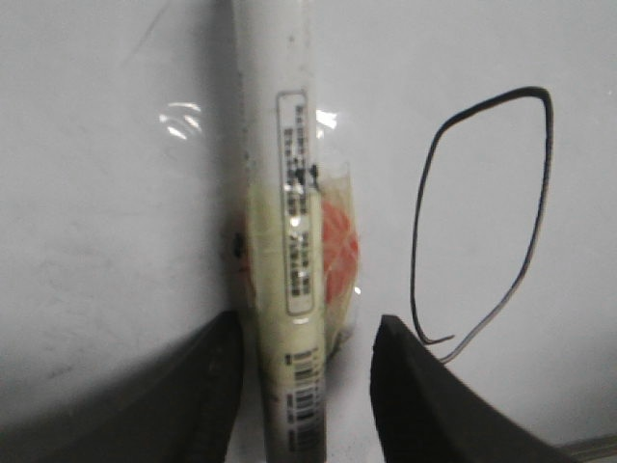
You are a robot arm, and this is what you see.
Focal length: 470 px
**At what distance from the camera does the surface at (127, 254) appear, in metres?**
0.10 m

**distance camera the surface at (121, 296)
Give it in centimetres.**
11 cm

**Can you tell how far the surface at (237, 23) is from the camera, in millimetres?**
81 mm

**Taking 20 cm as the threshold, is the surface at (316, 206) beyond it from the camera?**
no

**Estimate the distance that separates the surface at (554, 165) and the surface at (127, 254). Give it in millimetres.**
116 mm

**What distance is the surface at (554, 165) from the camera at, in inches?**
5 in

